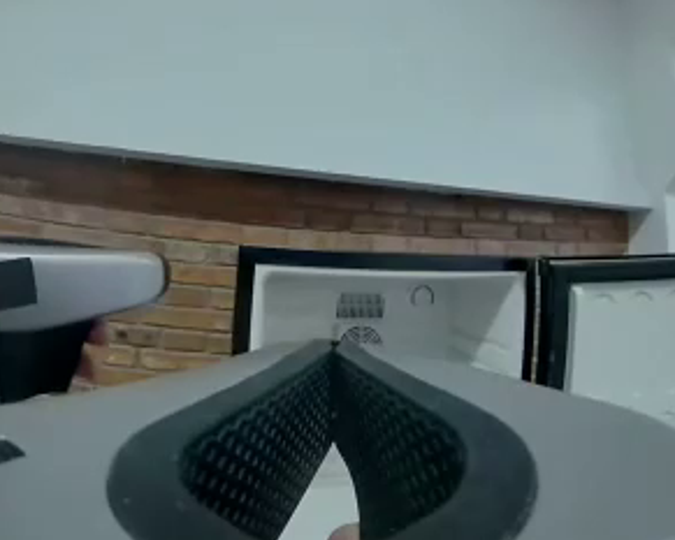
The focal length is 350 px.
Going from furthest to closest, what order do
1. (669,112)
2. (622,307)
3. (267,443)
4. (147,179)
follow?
(669,112)
(147,179)
(622,307)
(267,443)

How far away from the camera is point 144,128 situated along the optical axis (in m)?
0.723

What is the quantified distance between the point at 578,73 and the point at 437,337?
1.179 metres

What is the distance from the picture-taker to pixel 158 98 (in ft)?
2.370

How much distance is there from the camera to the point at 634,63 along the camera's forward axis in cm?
109.5

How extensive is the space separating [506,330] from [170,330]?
0.803 meters

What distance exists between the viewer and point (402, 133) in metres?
0.874

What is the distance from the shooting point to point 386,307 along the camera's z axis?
67.6 cm

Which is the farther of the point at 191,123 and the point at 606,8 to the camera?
the point at 606,8

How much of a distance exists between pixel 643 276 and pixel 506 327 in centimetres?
21.2

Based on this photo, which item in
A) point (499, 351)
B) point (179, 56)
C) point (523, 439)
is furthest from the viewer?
point (179, 56)

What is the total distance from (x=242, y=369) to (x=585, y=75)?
1.567 m

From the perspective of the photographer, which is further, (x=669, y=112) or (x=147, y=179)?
(x=669, y=112)

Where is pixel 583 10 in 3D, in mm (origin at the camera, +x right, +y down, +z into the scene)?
(1090, -1051, 1030)

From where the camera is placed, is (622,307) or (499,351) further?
(499,351)

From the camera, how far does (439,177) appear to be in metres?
0.911

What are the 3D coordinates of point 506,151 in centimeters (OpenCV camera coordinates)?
(52.5, -34.2, 96.3)

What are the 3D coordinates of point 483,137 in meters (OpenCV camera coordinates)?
(0.441, -0.377, 0.939)

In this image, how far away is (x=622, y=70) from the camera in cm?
110.1

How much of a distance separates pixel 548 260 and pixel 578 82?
43.07 inches

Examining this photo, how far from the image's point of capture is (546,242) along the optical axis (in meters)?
1.177

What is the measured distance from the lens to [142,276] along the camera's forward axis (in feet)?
0.491

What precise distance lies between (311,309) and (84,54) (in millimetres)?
837
